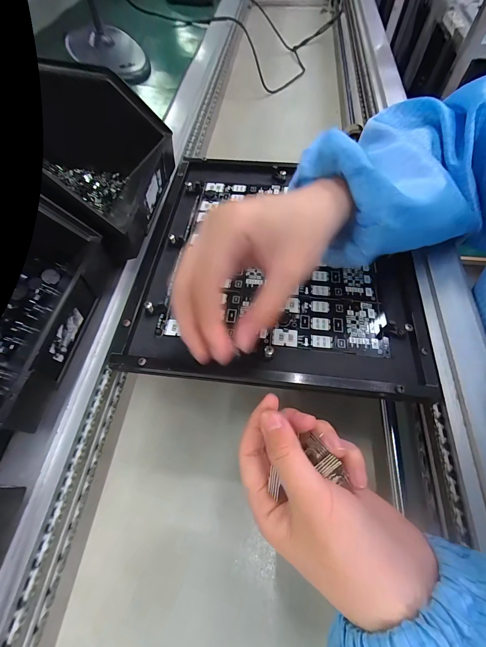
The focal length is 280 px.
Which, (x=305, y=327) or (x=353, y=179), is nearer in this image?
(x=353, y=179)

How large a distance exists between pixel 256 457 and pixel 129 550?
185mm

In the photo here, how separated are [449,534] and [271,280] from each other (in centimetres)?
21.7

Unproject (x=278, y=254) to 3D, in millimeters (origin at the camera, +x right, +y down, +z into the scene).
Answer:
(20, -38, 156)

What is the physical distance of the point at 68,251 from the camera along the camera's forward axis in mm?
244

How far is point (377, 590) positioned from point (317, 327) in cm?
18.0

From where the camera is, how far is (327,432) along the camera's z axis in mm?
171

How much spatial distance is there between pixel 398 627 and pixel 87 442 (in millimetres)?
216

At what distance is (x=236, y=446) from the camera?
0.310m

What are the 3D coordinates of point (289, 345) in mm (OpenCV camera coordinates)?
(41, 20, 252)

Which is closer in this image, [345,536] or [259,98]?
[345,536]

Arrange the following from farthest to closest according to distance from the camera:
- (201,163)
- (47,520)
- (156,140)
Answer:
(201,163) > (156,140) > (47,520)

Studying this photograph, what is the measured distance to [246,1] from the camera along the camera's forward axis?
2.502 ft

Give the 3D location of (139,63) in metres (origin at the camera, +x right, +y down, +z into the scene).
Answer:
(-0.193, -0.488, 0.531)

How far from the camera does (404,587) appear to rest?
0.117 meters

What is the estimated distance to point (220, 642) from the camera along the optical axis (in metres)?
0.234

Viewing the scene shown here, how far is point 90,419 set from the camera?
230 millimetres

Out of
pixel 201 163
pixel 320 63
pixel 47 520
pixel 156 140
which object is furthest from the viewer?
pixel 320 63

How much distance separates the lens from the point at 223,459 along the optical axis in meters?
0.303

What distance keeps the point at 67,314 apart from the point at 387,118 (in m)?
0.329

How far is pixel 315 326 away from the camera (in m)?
0.262

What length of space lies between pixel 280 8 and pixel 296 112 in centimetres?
83.3

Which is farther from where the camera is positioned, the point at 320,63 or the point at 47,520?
the point at 320,63
